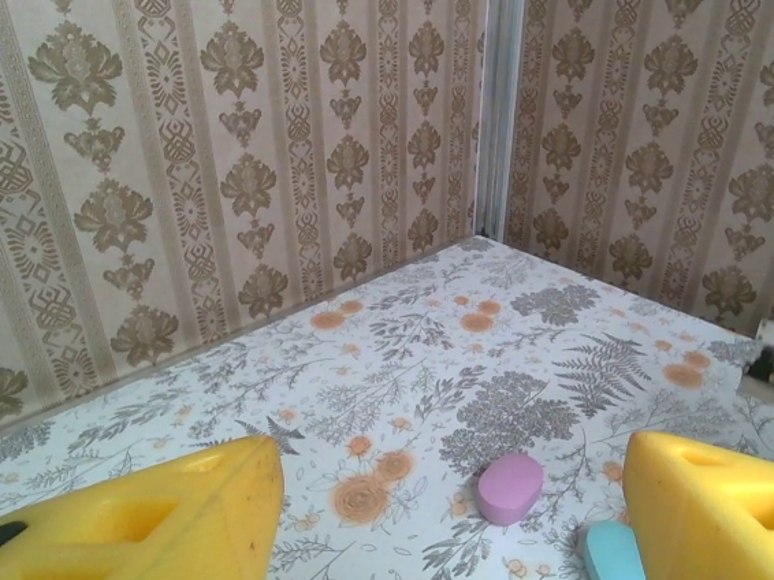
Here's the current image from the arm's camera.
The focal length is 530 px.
If you cut the picture in two and binned the half with the pink case seen at x=510, y=489, which half, left or right, did you bin?
A) left B) right
=> B
Which way does the pink case seen at x=510, y=489 travel if it's shoved outward, away from the photo's middle, left or right?
A) left B) right
=> B
If I push the teal case seen at x=613, y=557 from its left side, will it move away from the centre or toward the centre of the photo?
A) away from the centre B) toward the centre
=> A
Which way must the camera pan, right or left, for the teal case seen at x=613, y=557 to leave the frame without ever passing the middle?
A) left B) right
=> A
